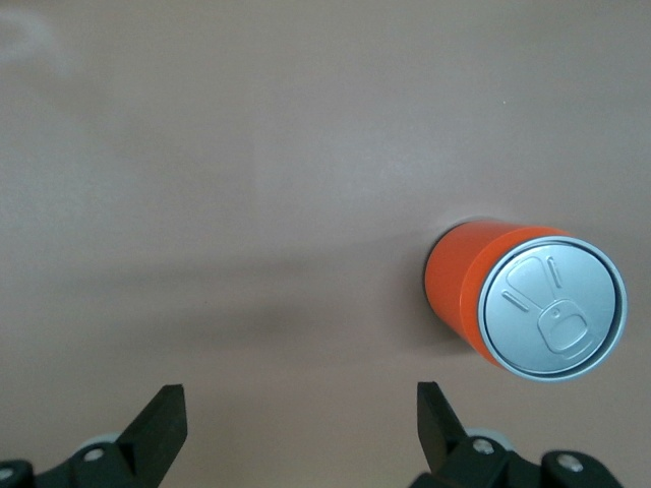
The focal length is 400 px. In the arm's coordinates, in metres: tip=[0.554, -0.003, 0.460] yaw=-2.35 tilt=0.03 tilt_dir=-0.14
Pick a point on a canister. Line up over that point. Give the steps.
Canister: pixel (509, 295)
Where the gripper would land: (324, 256)
Gap right in the picture ≈ 0.207 m
Gap up in the picture ≈ -0.022 m
Picture right, in the arm's axes = (cos(yaw), sin(yaw)) = (cos(-2.35), sin(-2.35)) = (-0.703, -0.711)
Picture up, in the arm's axes = (-sin(yaw), cos(yaw)) = (0.711, -0.703)
Move = gap right × picture right + gap up × picture up = 0.207 × (-0.703, -0.711) + (-0.022) × (0.711, -0.703) = (-0.161, -0.132) m
Target = tip + move = (0.554, -0.003) + (-0.161, -0.132) = (0.393, -0.135) m
Distance to move = √((-0.161)² + (-0.132)²) = 0.208 m
Lined up before the move (within 0.02 m)? 0.208 ≥ 0.02, so no
